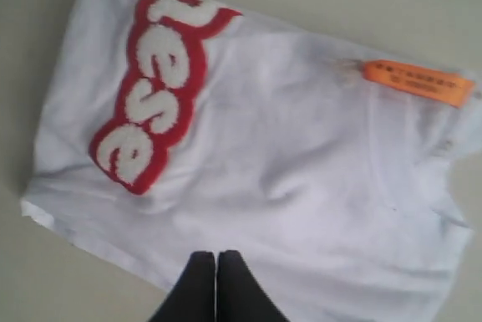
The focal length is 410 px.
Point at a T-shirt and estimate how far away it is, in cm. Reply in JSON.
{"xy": [298, 200], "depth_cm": 28.0}
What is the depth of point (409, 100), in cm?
27.3
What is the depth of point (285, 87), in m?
0.283
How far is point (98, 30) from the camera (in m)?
0.326
